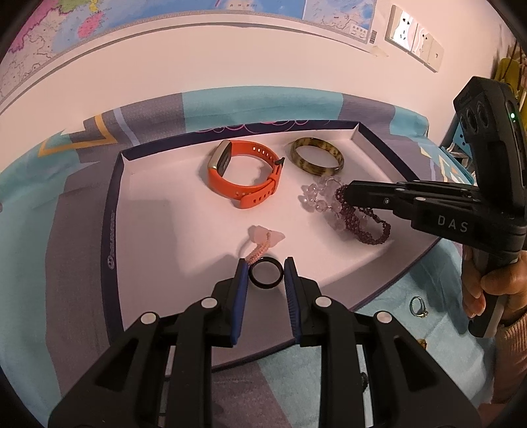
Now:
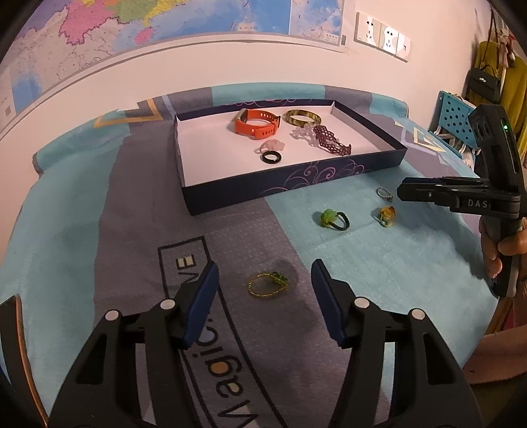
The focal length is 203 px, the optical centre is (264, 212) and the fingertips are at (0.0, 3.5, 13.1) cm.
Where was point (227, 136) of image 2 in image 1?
[198, 192]
